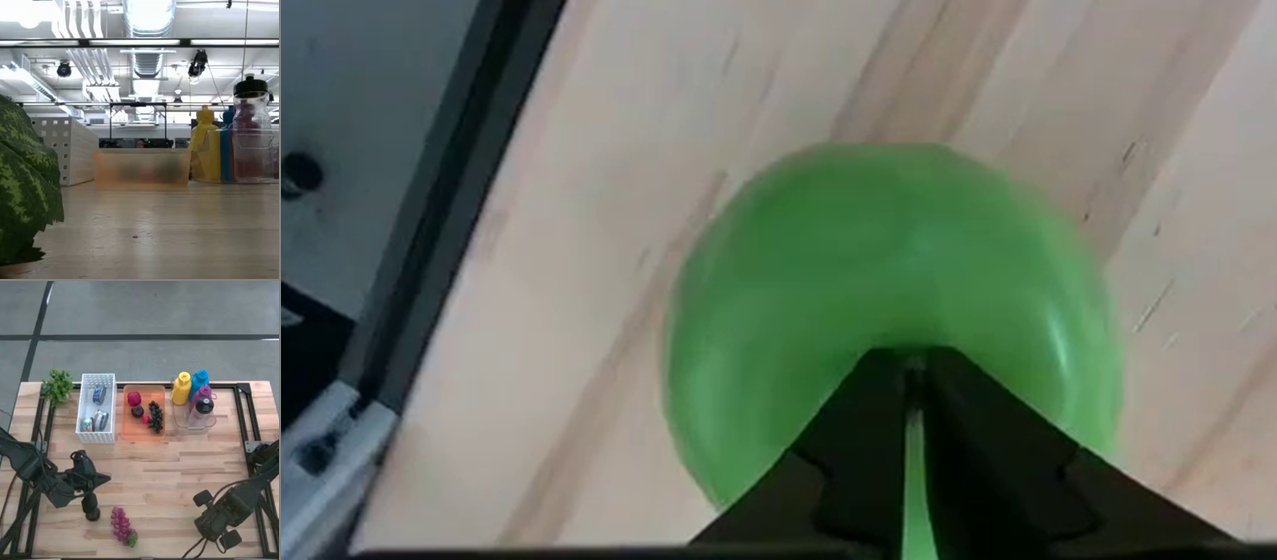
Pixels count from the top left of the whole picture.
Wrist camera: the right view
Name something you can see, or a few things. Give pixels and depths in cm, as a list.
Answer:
- green apple (893, 247): 11.5 cm

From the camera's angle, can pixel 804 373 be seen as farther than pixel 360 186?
No

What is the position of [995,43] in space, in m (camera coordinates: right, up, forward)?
(0.049, 0.053, 0.168)

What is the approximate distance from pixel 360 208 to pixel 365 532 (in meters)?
1.091

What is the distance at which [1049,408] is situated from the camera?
0.114 metres

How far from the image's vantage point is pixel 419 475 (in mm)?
224

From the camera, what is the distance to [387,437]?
22.3cm

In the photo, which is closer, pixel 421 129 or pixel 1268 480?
pixel 1268 480

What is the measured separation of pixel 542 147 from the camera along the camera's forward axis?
19.8cm

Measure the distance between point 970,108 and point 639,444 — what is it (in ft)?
0.390

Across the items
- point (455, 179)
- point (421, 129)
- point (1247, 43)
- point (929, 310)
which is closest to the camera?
point (929, 310)

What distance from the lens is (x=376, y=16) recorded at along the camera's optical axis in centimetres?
113.3

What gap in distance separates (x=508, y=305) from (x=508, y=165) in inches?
1.42

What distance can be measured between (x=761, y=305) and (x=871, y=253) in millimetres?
19

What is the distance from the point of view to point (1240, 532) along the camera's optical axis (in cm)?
17.5

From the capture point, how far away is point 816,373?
11.6 centimetres

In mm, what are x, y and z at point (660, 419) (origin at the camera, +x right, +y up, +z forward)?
(-30, -36, 204)

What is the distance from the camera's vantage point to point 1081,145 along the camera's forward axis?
0.168m
